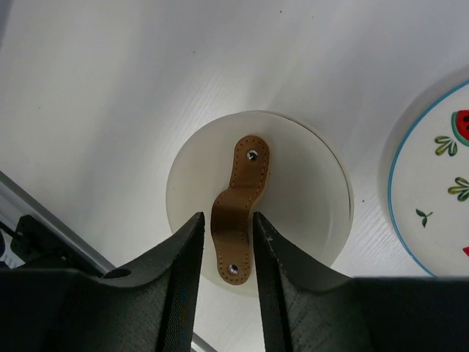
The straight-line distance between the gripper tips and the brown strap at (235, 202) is 1.4 centimetres.
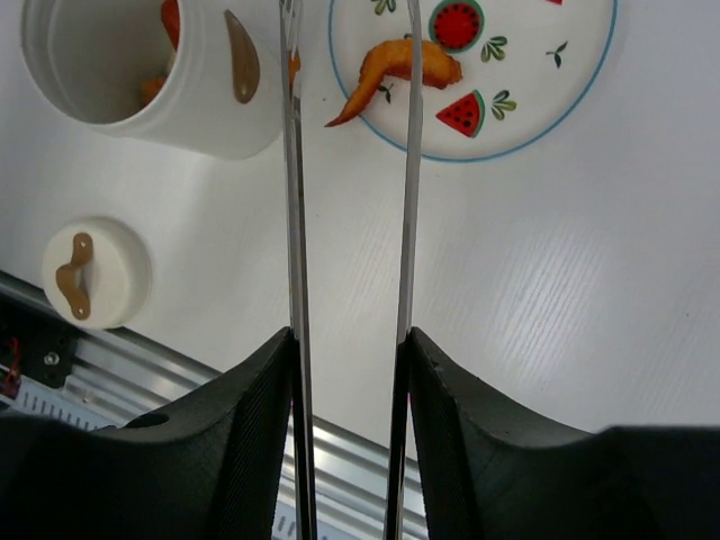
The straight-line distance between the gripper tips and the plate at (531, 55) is 28.6 centimetres.
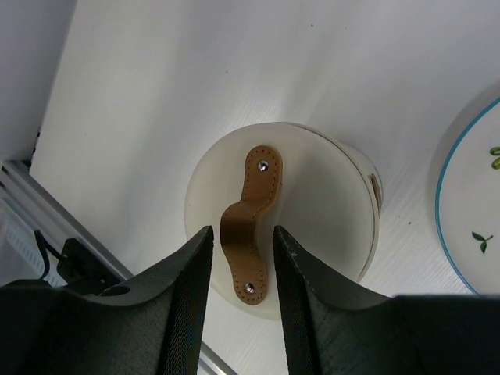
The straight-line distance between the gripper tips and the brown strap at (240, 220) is 1.2 centimetres.
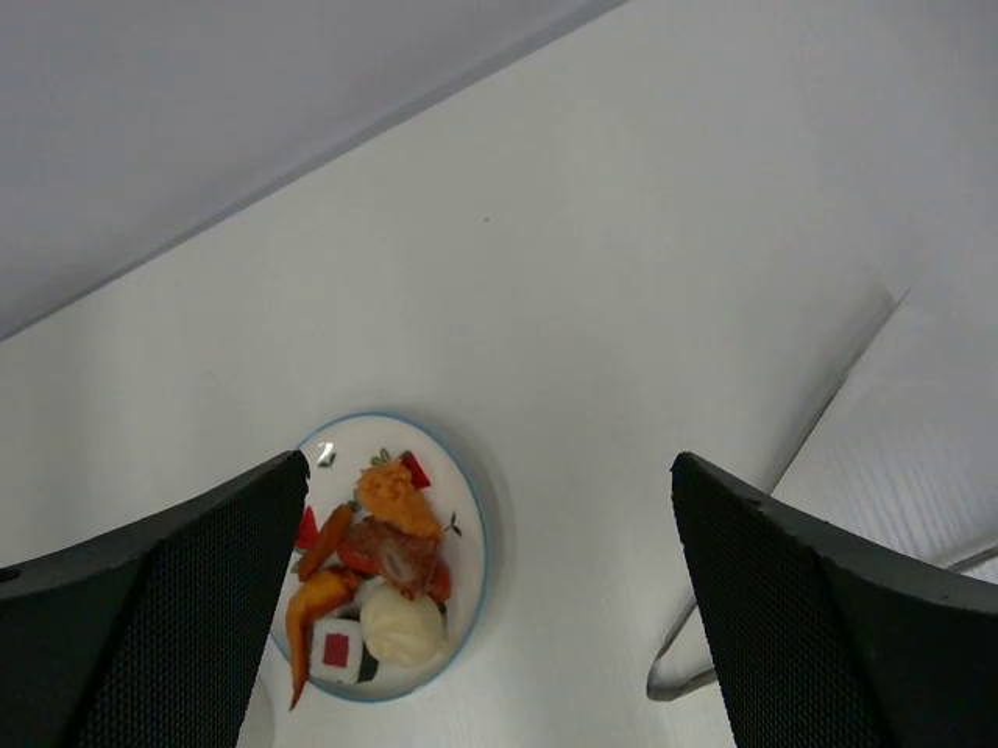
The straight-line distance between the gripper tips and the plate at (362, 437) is 34.6 centimetres.
